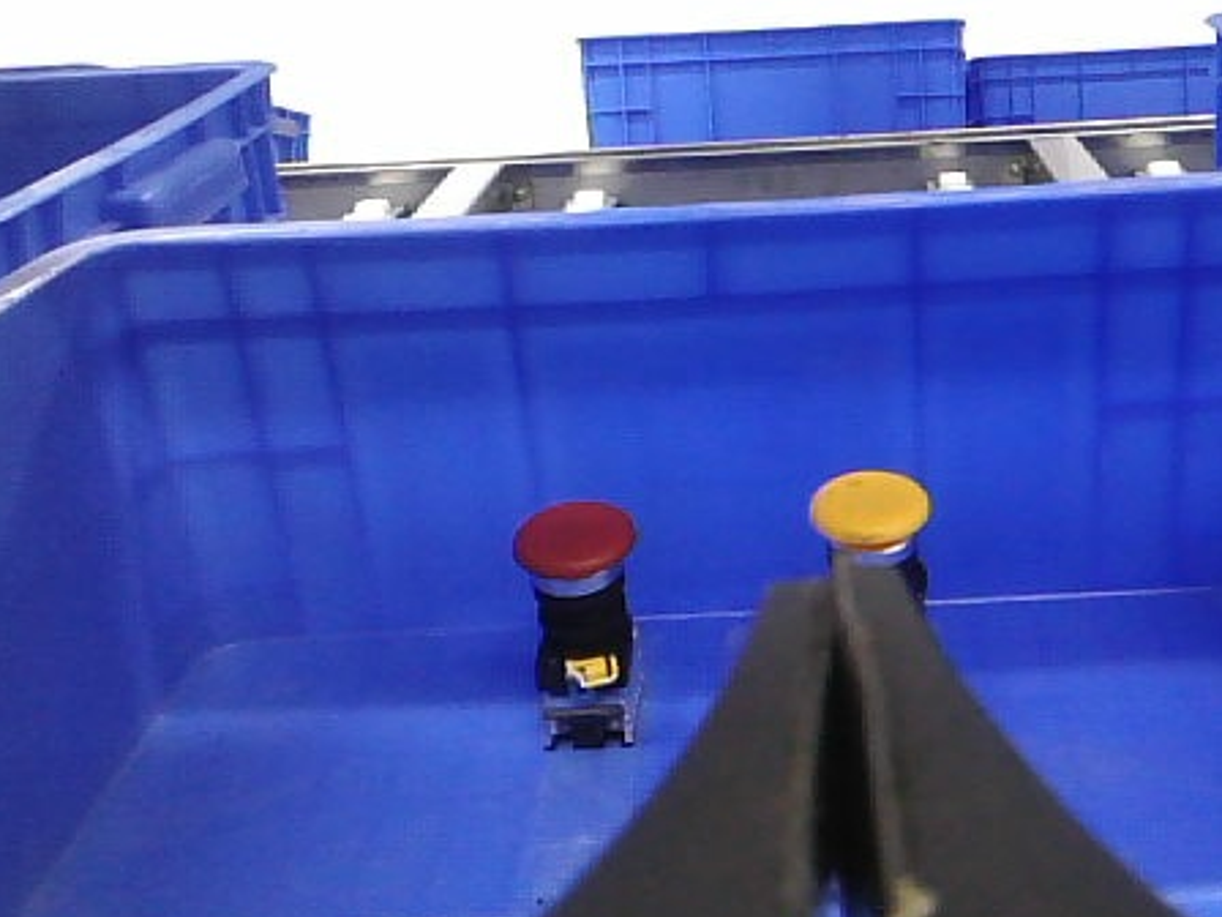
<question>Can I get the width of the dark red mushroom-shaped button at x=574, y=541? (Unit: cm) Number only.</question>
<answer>3.7</answer>
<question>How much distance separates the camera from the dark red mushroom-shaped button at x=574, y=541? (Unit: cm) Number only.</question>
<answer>42.3</answer>
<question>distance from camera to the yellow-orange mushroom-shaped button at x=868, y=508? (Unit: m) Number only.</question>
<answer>0.426</answer>
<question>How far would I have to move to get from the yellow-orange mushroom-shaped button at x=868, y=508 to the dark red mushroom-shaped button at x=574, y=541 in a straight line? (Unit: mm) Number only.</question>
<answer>93</answer>
